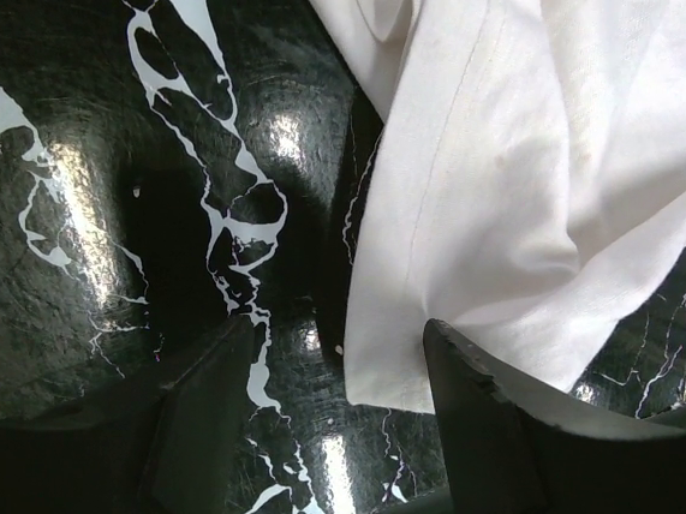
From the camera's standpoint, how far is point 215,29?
13.1 centimetres

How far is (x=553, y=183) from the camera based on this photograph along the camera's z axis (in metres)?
0.149

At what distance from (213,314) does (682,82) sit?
0.653ft

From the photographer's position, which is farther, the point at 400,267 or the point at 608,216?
the point at 608,216

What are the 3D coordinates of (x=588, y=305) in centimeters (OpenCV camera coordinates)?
(8.2, 1.6, 15.6)

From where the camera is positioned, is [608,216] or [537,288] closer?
[537,288]

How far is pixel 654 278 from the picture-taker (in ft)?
0.531

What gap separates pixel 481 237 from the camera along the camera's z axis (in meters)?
0.154

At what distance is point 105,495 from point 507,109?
137mm

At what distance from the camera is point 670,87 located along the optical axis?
0.601ft

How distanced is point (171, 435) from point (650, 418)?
0.248m

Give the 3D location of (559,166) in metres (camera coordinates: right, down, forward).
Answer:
(0.069, -0.029, 0.149)

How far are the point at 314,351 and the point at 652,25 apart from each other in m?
0.171

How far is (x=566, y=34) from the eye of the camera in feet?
0.508

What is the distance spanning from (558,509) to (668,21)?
0.190 m

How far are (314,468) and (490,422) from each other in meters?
0.114

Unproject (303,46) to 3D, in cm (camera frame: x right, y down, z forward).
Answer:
(-1.2, -6.2, 13.9)

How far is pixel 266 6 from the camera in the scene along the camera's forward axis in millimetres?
134

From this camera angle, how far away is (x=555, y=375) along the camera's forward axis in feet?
0.523

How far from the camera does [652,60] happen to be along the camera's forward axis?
0.178 metres

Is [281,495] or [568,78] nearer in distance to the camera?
[568,78]
